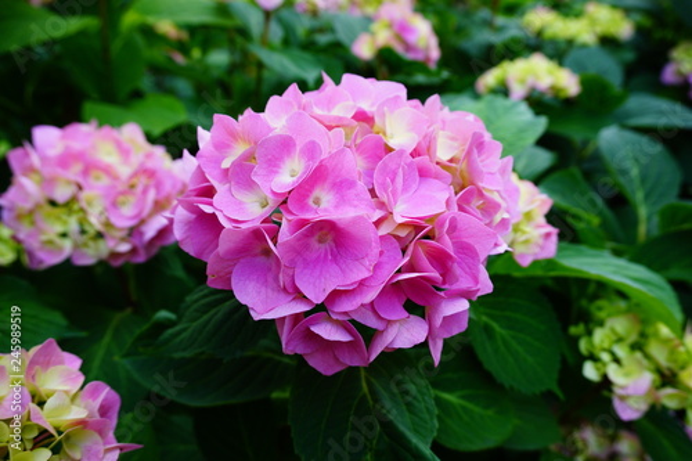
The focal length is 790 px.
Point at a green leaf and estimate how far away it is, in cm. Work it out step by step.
Position in the image: (609, 274)
Endpoints: (496, 259), (678, 302)
Size in the image = √((678 − 496)² + (302 − 259)²) = 187 px
Actual size ≈ 9.5 cm
Depth = focal length × actual size ÷ size in the image = 790 × 9.5 ÷ 187 = 40.1 cm
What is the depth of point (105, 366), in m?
0.426
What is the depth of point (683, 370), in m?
0.425
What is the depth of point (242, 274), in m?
0.298
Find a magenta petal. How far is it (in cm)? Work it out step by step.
Position in the image: (259, 283)
Endpoints: (245, 258), (273, 308)
Size in the image = √((273 − 245)² + (308 − 258)²) = 57 px
Actual size ≈ 2.1 cm
Depth = focal length × actual size ÷ size in the image = 790 × 2.1 ÷ 57 = 29.1 cm
